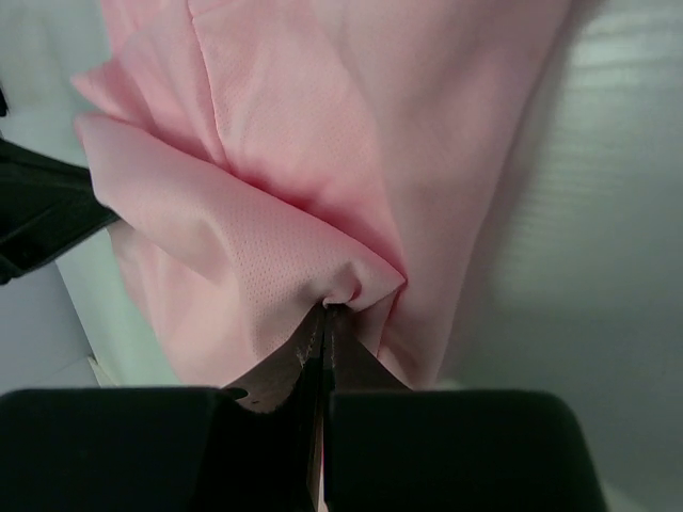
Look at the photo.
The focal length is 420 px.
How far from the camera would you say the point at (578, 181) is?
Answer:
8.7 centimeters
What's the depth to the point at (197, 286)?
Answer:
20.2 centimeters
If you measured from the camera, would the point at (567, 81) or the point at (177, 137) be closer?
Answer:
the point at (567, 81)
How far into the scene is the point at (188, 17), counting from the camera?
Answer:
16.0 centimeters
Of the point at (660, 221) and the point at (203, 271), is the latter farther from the camera?
Answer:
yep
Tell me how far it is between the point at (660, 221) and the point at (177, 137).
Answer:
18.0 centimeters
Compute the norm of the vector from the point at (578, 181) to the point at (203, 271).
Answer:
14.4 centimeters
